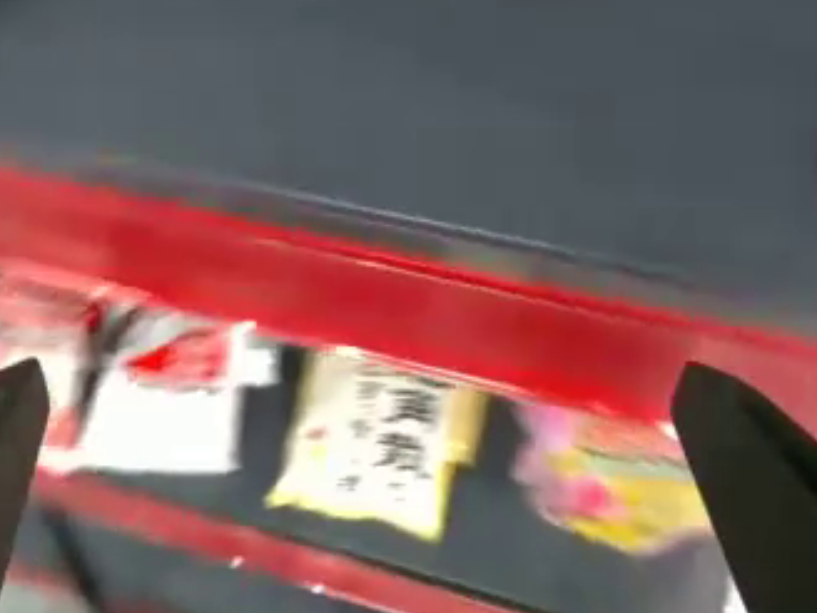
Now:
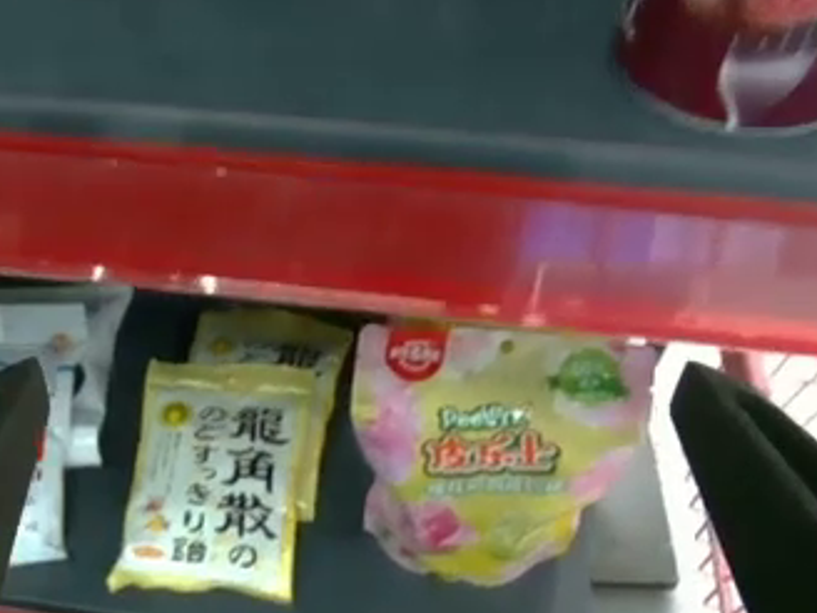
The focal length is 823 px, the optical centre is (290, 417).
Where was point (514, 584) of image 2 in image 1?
[654, 556]
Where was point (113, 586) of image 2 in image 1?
[269, 504]
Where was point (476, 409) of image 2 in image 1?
hidden
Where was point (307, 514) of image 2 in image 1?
[464, 456]
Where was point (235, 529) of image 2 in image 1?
[391, 466]
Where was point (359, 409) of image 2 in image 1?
hidden
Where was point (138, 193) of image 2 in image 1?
[320, 278]
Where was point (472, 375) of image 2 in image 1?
hidden
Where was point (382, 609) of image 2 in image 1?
[519, 558]
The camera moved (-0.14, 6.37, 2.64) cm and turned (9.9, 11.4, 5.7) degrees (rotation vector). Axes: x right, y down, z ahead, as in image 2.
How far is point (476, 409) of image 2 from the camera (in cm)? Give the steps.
In image 1: hidden, so can't triangulate
Depth ≈ 47.9 cm
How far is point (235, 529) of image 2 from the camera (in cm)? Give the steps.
In image 1: (391, 466)
Lens distortion: small
Corrected for the turn = (391, 466) rotated by (-9.9, -11.4, -5.7) degrees = (239, 609)
Disparity in y = 609 − 529 = 80 px
Pixels from centre = 609 − 417 = 192 px
Depth = (focal length × move down − pixels from centre × move ahead) ÷ disparity = (823 × 6.37 − 192 × 2.64) ÷ 80 = (5242.51 − 506.88) ÷ 80 = 4735.63 ÷ 80 = 59.2 cm
